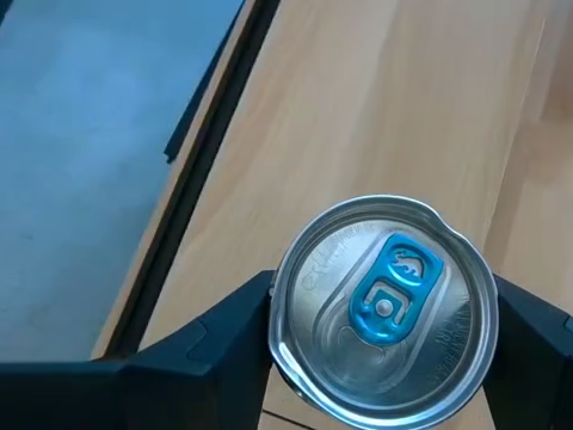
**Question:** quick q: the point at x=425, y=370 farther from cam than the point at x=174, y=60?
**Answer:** No

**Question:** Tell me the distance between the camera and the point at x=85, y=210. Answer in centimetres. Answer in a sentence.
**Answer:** The camera is separated from the point at x=85, y=210 by 121.2 cm.

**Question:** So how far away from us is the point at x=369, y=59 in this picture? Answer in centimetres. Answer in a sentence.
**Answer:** The range from the camera to the point at x=369, y=59 is 28.3 cm.

